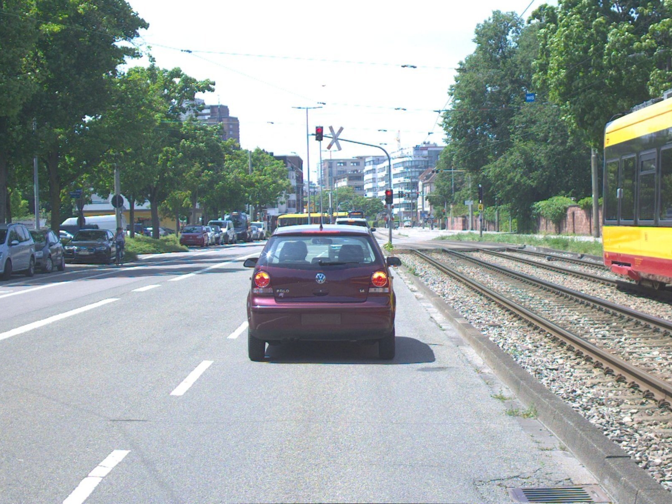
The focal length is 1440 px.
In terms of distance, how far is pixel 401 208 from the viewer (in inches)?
2928

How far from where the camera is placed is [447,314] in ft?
76.0

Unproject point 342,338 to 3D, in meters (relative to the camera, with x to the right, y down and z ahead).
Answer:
(0.06, 0.88, 14.79)

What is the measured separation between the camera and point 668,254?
79.7 feet

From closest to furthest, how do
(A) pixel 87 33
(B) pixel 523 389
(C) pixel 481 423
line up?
(C) pixel 481 423 → (B) pixel 523 389 → (A) pixel 87 33

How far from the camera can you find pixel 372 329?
586 inches

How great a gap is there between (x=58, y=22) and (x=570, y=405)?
1799 inches

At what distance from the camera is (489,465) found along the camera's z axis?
910 centimetres

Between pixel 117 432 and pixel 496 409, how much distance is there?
127 inches

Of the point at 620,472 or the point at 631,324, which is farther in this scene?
the point at 631,324

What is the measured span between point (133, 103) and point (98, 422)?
55148 millimetres

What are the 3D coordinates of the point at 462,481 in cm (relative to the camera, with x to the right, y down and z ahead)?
(76, 137, 866)

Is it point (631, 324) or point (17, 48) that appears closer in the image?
point (631, 324)

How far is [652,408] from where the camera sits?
11605mm

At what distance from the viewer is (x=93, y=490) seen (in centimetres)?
816

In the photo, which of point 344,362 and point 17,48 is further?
point 17,48

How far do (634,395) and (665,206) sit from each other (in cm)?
1287

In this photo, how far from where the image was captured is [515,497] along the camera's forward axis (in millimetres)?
8264

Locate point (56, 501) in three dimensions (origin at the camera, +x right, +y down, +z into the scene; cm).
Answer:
(-153, 136, 790)

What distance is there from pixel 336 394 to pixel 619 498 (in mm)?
4935

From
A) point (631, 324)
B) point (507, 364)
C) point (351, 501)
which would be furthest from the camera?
point (631, 324)

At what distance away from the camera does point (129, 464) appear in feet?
30.0

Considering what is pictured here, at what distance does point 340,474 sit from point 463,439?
173cm
